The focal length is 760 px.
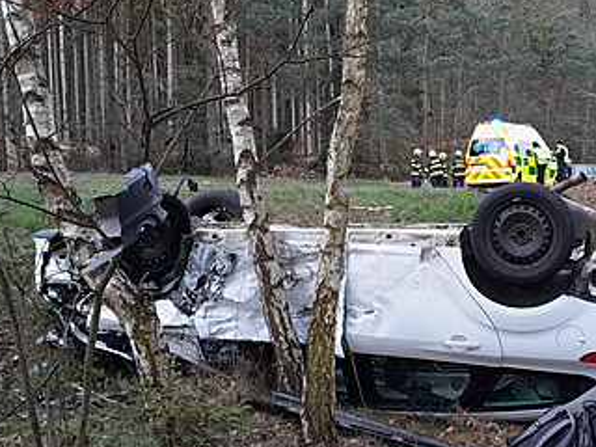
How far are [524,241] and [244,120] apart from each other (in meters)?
2.33

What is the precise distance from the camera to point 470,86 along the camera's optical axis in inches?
1283

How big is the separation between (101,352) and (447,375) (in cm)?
286

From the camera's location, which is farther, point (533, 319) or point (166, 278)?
point (166, 278)

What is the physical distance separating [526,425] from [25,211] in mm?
7492

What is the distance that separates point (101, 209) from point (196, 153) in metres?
20.1

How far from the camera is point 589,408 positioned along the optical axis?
16.3 ft

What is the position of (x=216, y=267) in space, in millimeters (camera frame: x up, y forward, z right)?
(-357, 6311, -641)

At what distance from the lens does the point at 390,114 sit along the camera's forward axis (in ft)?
87.1

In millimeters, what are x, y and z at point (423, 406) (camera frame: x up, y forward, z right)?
(-1429, 5813, 973)

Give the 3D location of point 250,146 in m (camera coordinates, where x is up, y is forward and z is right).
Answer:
(0.59, 6.02, -0.35)

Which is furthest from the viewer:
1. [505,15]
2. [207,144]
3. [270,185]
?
[505,15]

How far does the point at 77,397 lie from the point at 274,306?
4.83ft

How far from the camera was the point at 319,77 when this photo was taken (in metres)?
26.7

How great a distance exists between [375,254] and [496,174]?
36.2 ft

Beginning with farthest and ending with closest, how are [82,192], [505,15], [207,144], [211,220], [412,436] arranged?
1. [505,15]
2. [207,144]
3. [82,192]
4. [211,220]
5. [412,436]

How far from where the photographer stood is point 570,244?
523 centimetres

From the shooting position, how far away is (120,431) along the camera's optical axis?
192 inches

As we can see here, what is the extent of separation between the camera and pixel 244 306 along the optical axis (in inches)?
242

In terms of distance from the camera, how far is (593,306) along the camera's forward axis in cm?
522

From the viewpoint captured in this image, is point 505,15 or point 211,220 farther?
point 505,15

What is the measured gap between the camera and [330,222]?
5.13 metres

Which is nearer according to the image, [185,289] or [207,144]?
[185,289]
